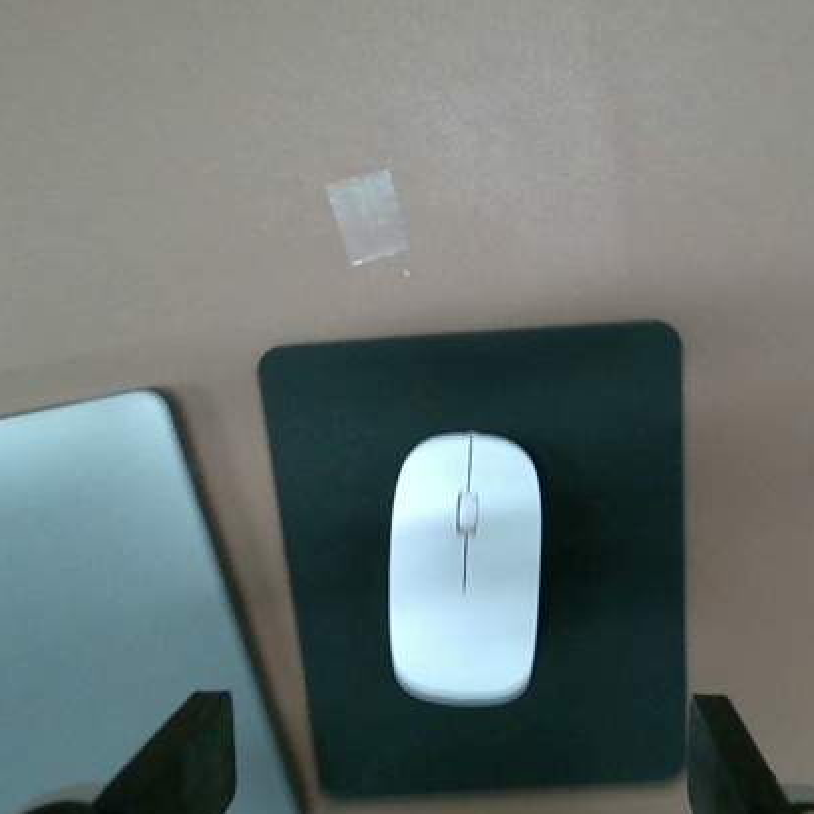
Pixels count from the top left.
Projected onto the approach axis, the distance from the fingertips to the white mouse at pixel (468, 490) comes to 13.1 cm.
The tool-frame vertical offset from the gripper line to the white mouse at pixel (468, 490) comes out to 2.4 cm up.
